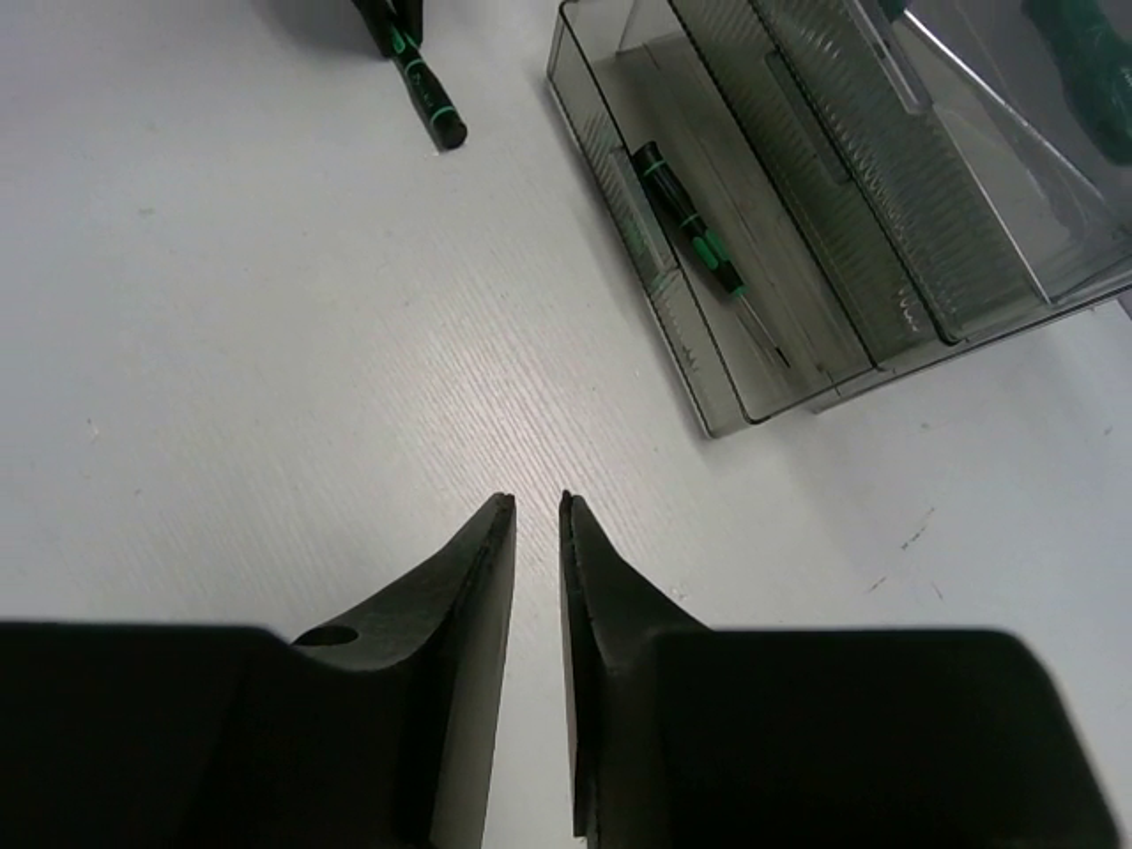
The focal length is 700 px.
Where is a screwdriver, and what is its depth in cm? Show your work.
Pixel: (662, 184)
Edges: (639, 150), (784, 364)
Size in pixels = √((784 - 639)² + (364 - 150)²) = 258 px
True size ≈ 14.6 cm
Depth = focal length · true size / size in pixels = 700 · 14.6 / 258 = 39.6 cm
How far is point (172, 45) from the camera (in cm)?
37.2
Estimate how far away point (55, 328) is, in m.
0.335
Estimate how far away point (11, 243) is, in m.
0.339
